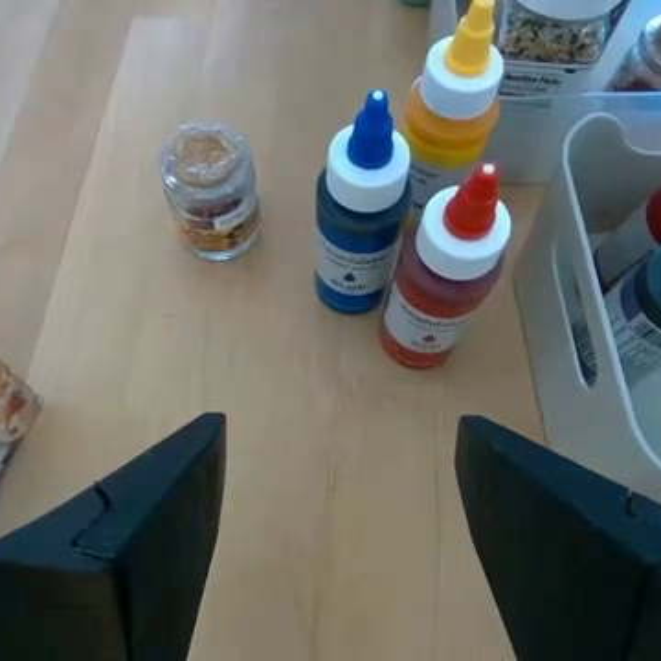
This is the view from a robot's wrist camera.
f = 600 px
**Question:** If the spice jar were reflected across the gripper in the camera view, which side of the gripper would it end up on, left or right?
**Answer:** Right

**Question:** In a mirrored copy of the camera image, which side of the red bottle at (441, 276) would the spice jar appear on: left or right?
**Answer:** Right

